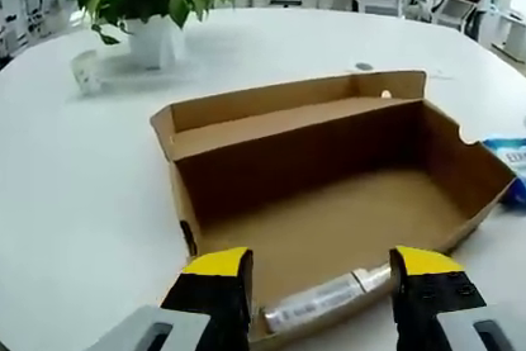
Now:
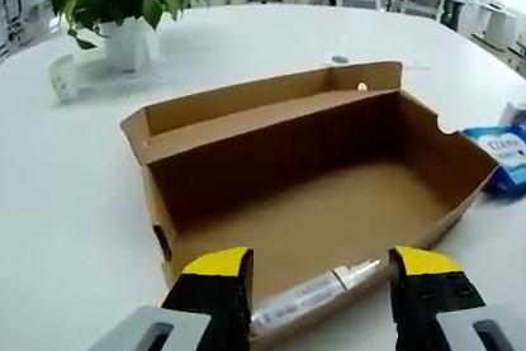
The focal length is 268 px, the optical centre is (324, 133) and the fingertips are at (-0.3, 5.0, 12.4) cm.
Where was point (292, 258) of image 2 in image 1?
[312, 259]
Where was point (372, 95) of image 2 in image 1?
[395, 103]
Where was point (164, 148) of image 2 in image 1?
[190, 146]
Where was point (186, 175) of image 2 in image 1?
[211, 174]
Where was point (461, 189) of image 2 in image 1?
[479, 199]
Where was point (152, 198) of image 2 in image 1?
[179, 194]
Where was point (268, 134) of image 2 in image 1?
[292, 138]
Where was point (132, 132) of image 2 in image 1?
[160, 128]
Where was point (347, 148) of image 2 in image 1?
[370, 155]
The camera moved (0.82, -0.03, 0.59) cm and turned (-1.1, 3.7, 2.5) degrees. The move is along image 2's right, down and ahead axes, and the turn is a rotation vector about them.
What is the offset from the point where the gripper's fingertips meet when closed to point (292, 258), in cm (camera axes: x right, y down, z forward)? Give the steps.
In image 1: (312, 259)
Lens distortion: too large to triangulate
Estimated depth: about 22.4 cm
Right of the camera: about -2.9 cm
Down from the camera: about 11.4 cm
From the fingertips = (right, down, depth) - fingertips = (-2.9, 11.4, 22.4) - (-0.3, 5.0, 12.4) = (-2.6, 6.4, 10.0) cm
Between the fingers? no
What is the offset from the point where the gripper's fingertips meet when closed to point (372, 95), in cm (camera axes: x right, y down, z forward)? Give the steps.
In image 1: (395, 103)
Lens distortion: small
Without the rotation = (395, 103) rotated by (1.1, -3.7, -2.5) degrees = (375, 96)
Shift in x = 375 - 372 = 3 px, too small to triangulate
Estimated depth: about 29.5 cm
Right of the camera = (x - centre x) * depth / focal length = (372 - 324) * 29.5 / 268 = 5.3 cm
Down from the camera = (y - centre y) * depth / focal length = (95 - 133) * 29.5 / 268 = -4.2 cm
From the fingertips = (right, down, depth) - fingertips = (5.3, -4.2, 29.5) - (-0.3, 5.0, 12.4) = (5.6, -9.2, 17.1) cm
Between the fingers? no
